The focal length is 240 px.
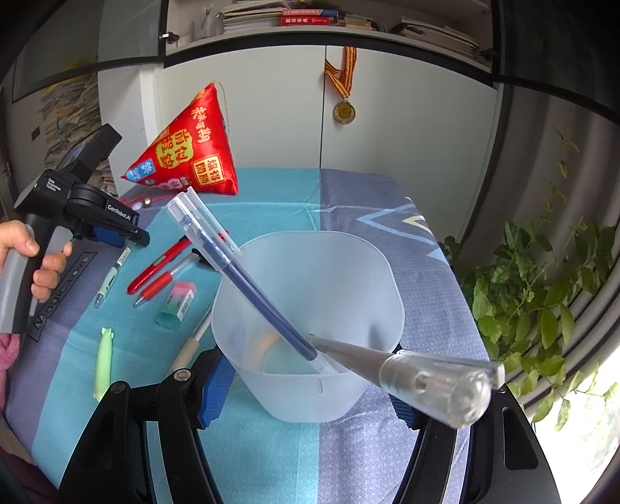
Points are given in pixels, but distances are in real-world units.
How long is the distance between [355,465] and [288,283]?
118mm

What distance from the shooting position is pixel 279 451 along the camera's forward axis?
11.0 cm

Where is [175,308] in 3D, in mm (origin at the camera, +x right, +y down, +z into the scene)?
(-112, 36, 177)

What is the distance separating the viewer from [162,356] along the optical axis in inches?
5.97

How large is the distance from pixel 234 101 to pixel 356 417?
28.46 inches

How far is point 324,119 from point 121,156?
2.273ft

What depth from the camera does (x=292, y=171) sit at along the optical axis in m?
0.441

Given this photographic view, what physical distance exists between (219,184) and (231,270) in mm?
312

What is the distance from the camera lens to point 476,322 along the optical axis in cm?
32.3

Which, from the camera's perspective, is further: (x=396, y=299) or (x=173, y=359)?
(x=173, y=359)

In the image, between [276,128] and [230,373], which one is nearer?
[230,373]

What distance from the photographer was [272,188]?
14.86 inches

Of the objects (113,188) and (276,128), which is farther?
(113,188)

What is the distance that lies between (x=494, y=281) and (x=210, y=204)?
486mm

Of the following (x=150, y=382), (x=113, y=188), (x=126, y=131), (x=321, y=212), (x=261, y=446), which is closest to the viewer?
(x=261, y=446)

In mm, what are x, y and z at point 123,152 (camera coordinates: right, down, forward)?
(-637, -385, 570)

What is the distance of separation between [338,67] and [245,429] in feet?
2.301

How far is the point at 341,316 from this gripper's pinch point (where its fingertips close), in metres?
0.019

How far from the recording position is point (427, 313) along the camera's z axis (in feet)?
0.638

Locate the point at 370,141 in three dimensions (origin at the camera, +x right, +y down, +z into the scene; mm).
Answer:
(172, -342, 583)

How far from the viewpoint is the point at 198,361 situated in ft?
0.272

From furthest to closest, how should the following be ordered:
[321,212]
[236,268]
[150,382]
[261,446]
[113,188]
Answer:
[113,188] > [321,212] > [150,382] > [261,446] > [236,268]

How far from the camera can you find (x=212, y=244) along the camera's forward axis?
0.077 meters

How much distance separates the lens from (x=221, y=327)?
0.091m

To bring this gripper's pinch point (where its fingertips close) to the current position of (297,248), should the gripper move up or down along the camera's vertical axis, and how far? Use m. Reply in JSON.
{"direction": "up", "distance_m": 0.044}

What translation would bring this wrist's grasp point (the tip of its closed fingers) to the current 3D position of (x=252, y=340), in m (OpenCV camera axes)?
(-0.034, 0.007, 0.003)

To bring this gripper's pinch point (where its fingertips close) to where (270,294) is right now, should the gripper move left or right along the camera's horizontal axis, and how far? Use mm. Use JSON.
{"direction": "left", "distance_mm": 22}
